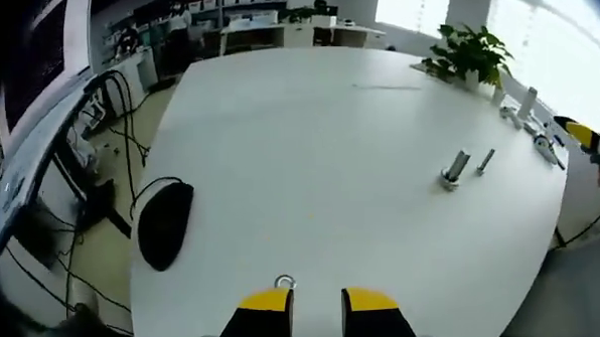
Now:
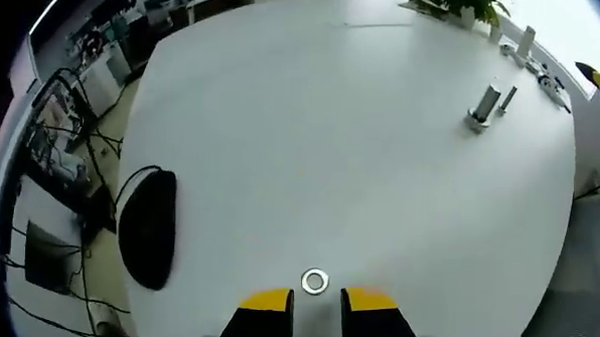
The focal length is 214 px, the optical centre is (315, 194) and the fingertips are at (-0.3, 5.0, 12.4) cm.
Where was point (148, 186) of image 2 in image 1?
[168, 193]
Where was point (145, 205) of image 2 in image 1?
[165, 207]
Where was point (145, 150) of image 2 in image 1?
[169, 163]
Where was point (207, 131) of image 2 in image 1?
[226, 160]
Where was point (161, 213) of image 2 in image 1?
[177, 216]
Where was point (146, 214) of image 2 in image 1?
[164, 214]
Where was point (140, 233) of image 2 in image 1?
[156, 229]
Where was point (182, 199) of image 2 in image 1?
[196, 210]
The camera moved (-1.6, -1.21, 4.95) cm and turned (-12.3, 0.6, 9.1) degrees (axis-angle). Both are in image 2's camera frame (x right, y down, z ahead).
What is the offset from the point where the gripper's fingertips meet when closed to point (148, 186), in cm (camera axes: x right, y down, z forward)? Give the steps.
Match in image 1: (168, 193)
Lens distortion: too large to triangulate
Depth by eye ≈ 16.3 cm
Right of the camera ≈ -16.4 cm
Down from the camera ≈ -0.8 cm
From the fingertips = (right, down, depth) - fingertips = (-16.4, -0.8, 16.3) - (-0.3, 5.0, 12.4) = (-16.1, -5.8, 3.9) cm
Between the fingers? no
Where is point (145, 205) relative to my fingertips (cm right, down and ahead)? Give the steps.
Match in image 1: (165, 207)
Lens distortion: too large to triangulate
Depth by eye ≈ 15.1 cm
Right of the camera ≈ -15.7 cm
Down from the camera ≈ 1.0 cm
From the fingertips = (right, down, depth) - fingertips = (-15.7, 1.0, 15.1) - (-0.3, 5.0, 12.4) = (-15.4, -4.0, 2.7) cm
Between the fingers? no
